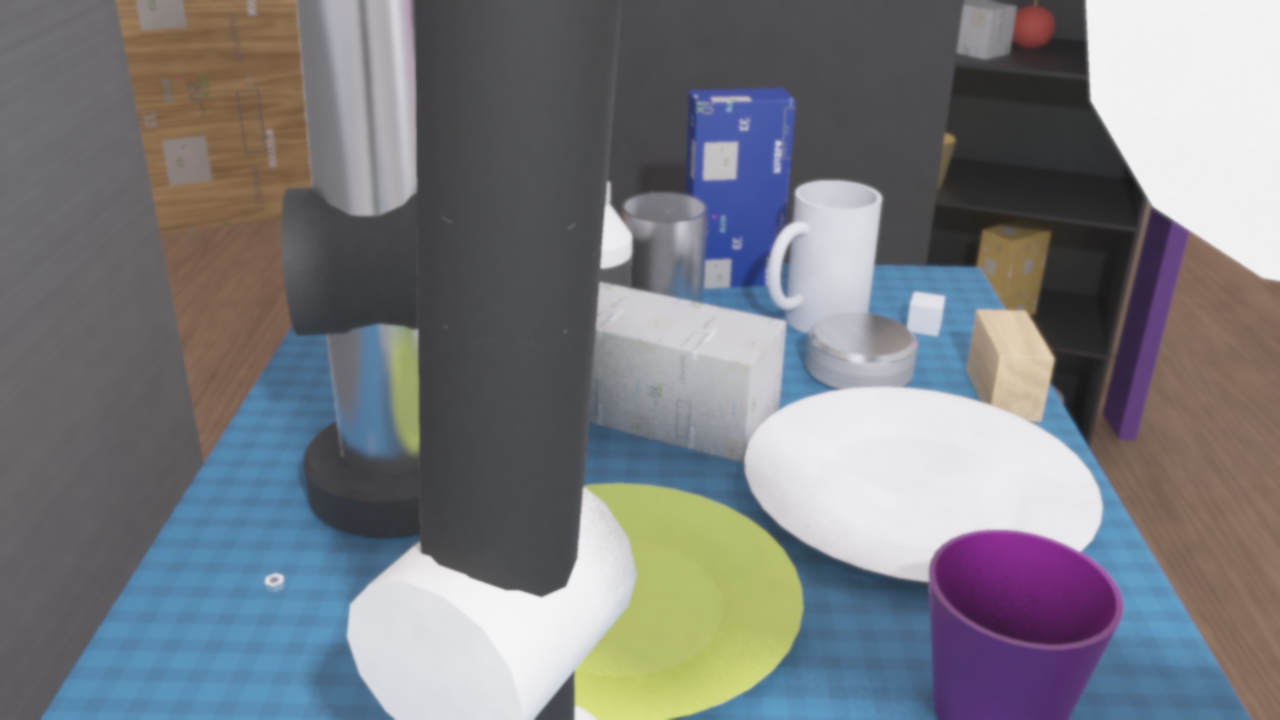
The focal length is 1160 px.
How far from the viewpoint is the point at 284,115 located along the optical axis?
300.3 cm

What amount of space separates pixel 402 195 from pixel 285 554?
0.234m

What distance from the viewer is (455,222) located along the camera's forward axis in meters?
0.361

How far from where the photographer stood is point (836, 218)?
3.074 ft

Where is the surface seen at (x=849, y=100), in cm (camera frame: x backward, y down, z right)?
(-130.3, -29.2, 23.6)

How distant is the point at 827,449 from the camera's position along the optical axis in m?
0.819

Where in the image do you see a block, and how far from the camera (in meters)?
(925, 313), 0.986 meters

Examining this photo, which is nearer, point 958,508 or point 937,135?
point 958,508

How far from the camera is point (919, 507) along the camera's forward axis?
761 millimetres

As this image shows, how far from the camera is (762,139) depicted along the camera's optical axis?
1009 millimetres

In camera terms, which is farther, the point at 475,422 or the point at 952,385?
the point at 952,385

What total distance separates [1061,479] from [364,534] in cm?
45.9

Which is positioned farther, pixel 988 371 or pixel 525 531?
pixel 988 371

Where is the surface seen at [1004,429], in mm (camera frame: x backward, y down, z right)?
(-832, 50, 262)

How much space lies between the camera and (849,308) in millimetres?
977

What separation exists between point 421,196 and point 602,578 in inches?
7.14

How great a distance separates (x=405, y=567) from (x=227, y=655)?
0.252 metres

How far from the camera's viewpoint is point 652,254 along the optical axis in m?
0.942

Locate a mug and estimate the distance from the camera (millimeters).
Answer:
(827,252), 952 millimeters
